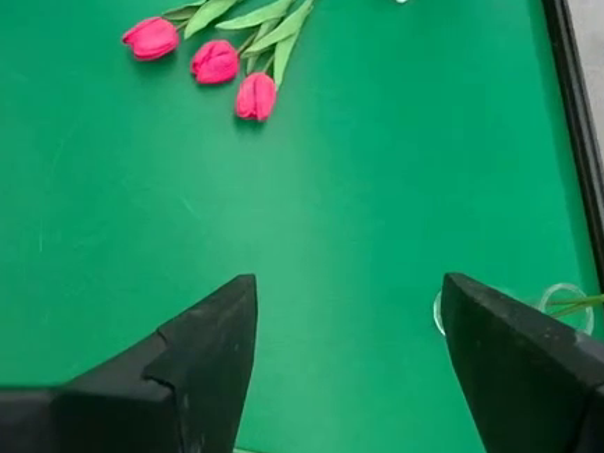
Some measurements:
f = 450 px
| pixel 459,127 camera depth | 49.7 centimetres |
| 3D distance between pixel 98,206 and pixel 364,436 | 31.6 centimetres |
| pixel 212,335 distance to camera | 7.3 centimetres |
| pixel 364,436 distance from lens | 41.0 centimetres |
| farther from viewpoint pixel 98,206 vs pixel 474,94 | pixel 474,94 |
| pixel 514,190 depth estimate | 49.5 centimetres |
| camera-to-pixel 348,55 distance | 48.5 centimetres |
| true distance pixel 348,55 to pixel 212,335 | 46.4 centimetres |
